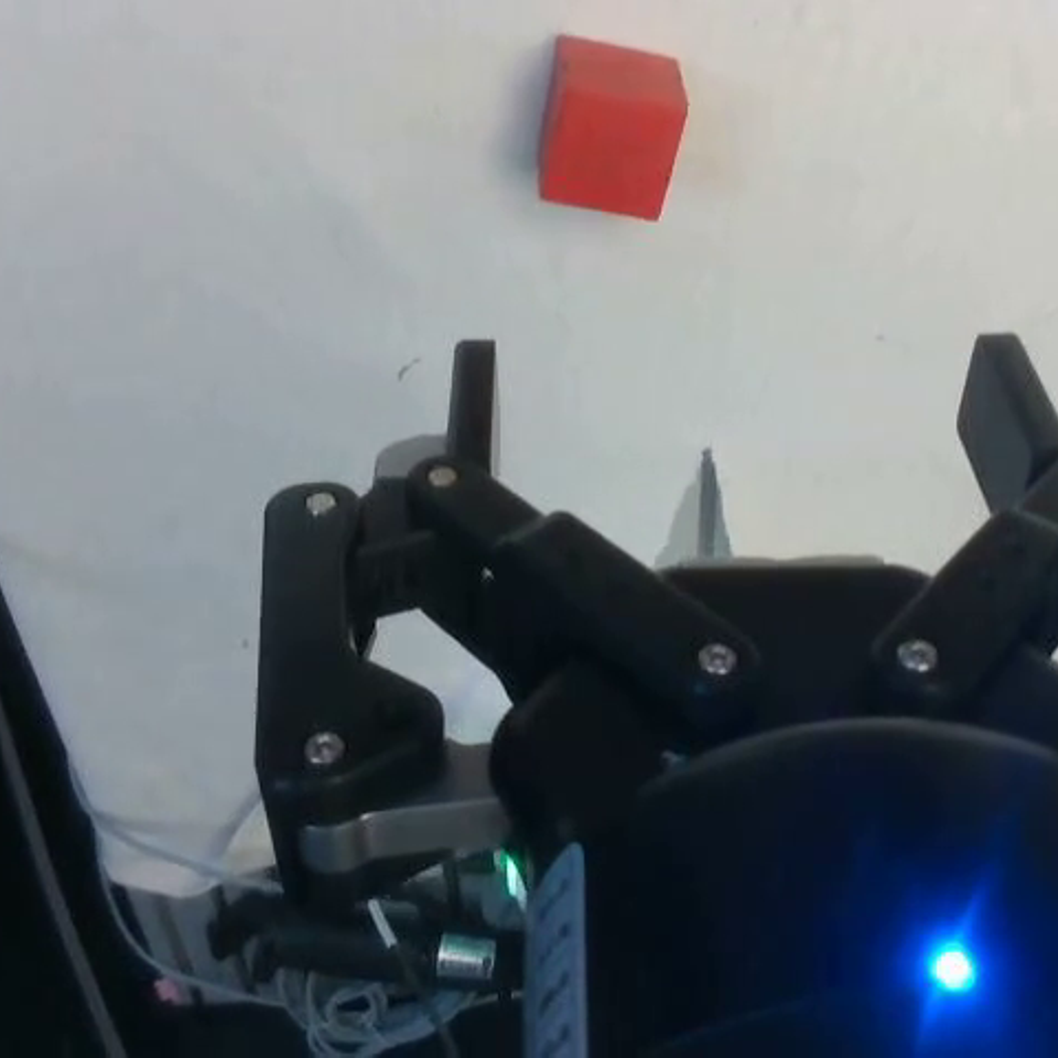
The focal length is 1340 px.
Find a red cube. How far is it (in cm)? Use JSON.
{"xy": [618, 104], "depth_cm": 50.5}
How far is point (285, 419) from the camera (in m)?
0.662
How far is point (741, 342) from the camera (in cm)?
63.7
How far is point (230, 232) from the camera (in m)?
0.596
